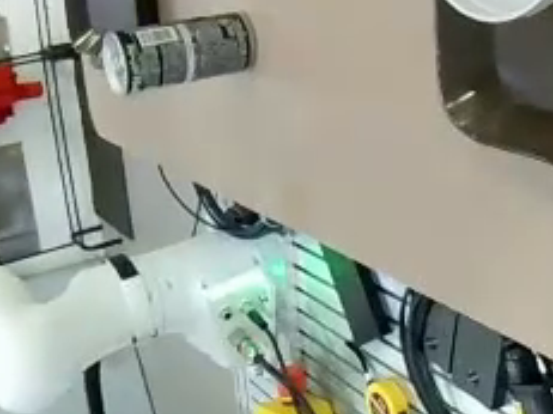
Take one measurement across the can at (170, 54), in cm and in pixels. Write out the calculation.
Actual span ≈ 12.2 cm
Edge pixels: (104, 65), (253, 42)
Span in pixels = √((253 - 104)² + (65 - 42)²) = 151 px
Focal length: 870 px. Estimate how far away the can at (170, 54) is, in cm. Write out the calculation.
Distance = focal length × actual span / span in pixels = 870 × 12.2 / 151 = 70.3 cm
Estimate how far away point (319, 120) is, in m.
0.632
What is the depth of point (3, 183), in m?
4.126
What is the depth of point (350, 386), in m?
1.029
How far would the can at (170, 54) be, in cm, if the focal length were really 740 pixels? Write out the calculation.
Distance = focal length × actual span / span in pixels = 740 × 12.2 / 151 = 59.8 cm
